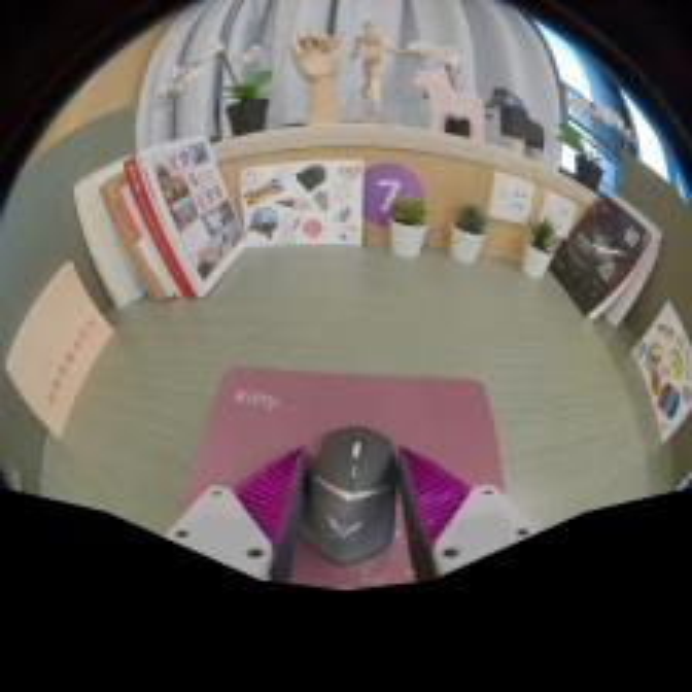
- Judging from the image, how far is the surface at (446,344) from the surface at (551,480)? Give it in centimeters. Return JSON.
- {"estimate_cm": 18.9}
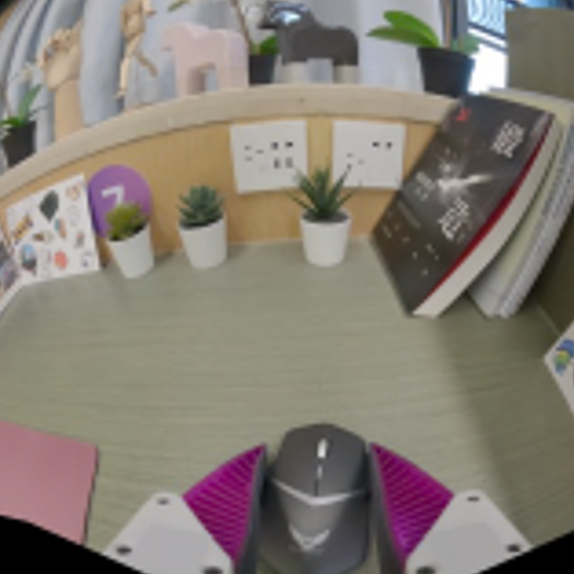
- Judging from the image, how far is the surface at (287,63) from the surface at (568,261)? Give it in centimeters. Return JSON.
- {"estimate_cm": 43.3}
